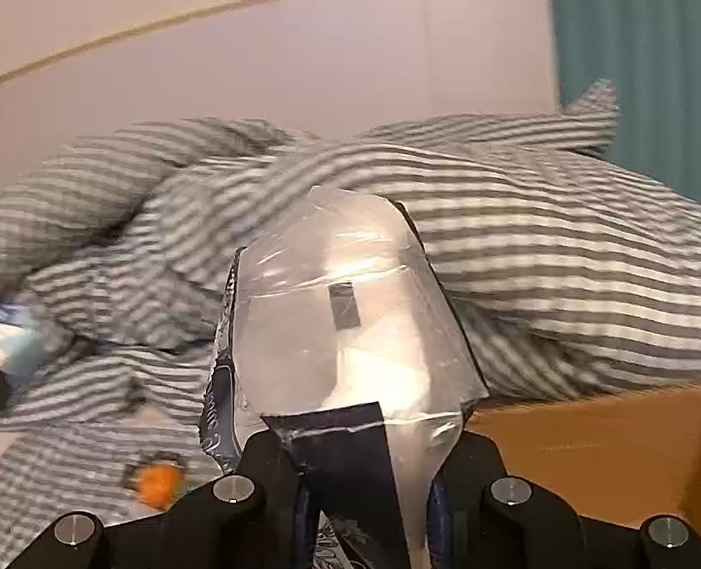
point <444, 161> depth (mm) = 479
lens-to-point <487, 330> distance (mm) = 477
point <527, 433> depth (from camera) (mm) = 377
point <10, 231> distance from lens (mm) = 587
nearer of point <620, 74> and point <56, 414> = point <56, 414>
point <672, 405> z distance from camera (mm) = 345
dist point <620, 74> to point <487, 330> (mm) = 1209
